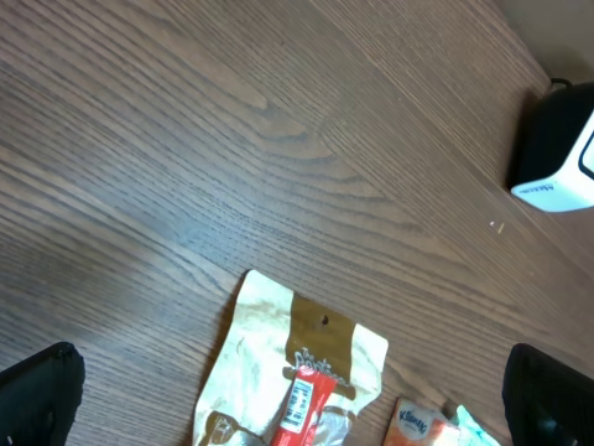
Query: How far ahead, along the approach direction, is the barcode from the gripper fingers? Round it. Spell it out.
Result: Five inches.
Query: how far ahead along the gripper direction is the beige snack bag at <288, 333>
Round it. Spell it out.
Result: Six inches.
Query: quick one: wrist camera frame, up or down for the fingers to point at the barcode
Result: Down.
